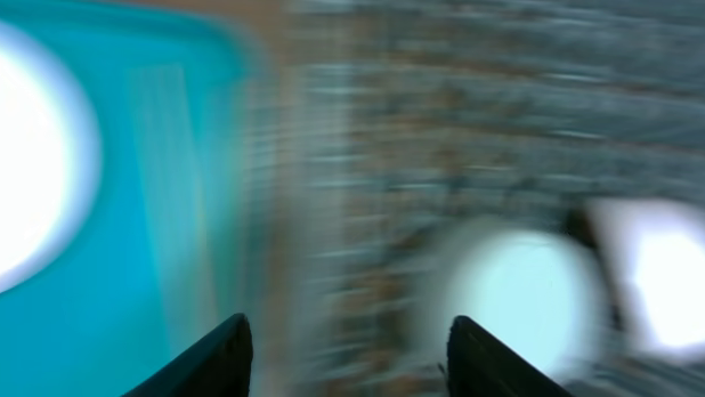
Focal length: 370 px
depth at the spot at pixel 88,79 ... 26 cm
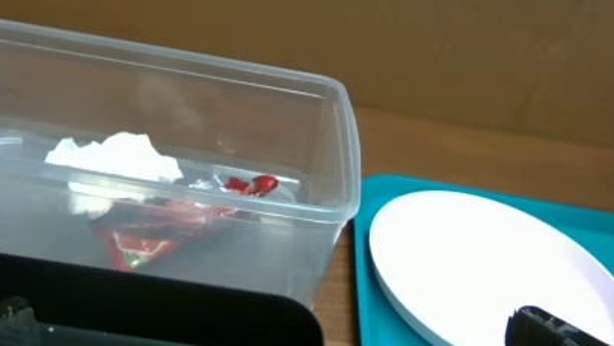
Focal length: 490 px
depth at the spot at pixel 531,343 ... 9 cm
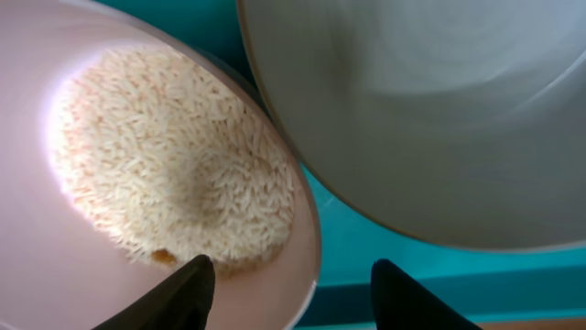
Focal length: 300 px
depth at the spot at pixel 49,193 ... 11 cm
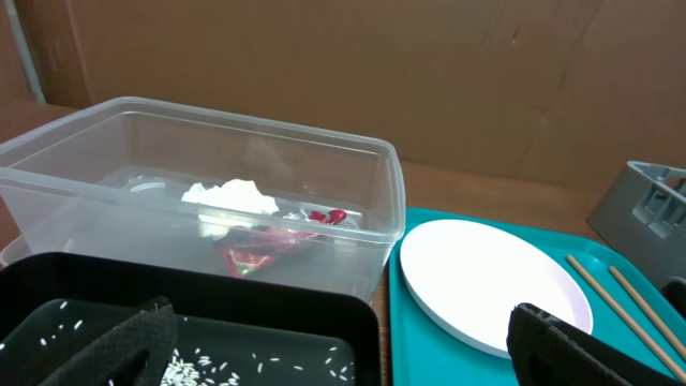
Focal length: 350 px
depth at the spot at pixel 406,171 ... 59 cm
